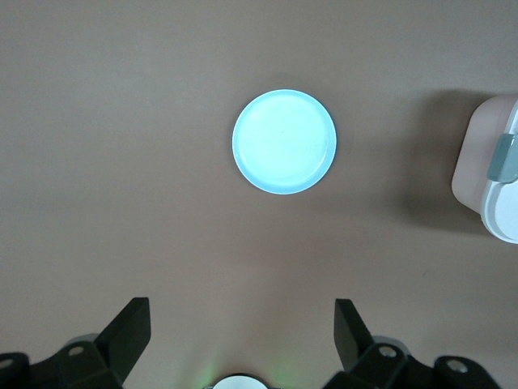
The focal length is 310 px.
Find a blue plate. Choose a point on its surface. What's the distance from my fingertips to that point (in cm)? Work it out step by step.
Where the fingertips would meet: pixel (241, 316), depth ≈ 16.4 cm
Blue plate: pixel (285, 134), depth ≈ 56.7 cm
Forward = object depth - fingertip depth = 56.7 - 16.4 = 40.3 cm
Right of the fingertips ≈ 5.3 cm
Down from the fingertips ≈ -17.7 cm
Total distance = √(forward² + right² + down²) = √(40.3² + 5.3² + (-17.7)²) = 44.3 cm
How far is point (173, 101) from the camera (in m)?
0.56
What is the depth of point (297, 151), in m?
0.57
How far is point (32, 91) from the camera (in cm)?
56.4
